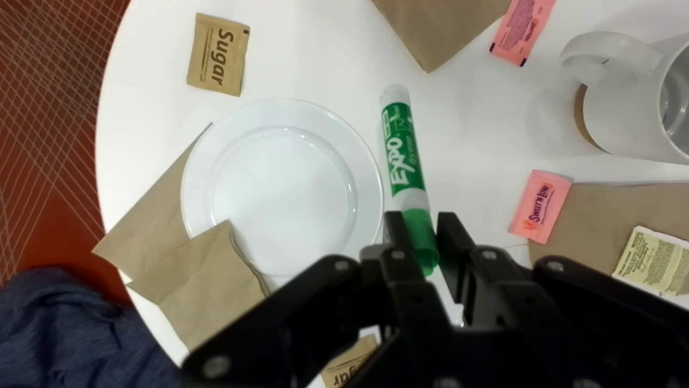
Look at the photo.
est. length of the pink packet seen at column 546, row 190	6.2 cm
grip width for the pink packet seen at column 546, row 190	3.6 cm
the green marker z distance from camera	18.8 cm
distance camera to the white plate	35.7 cm
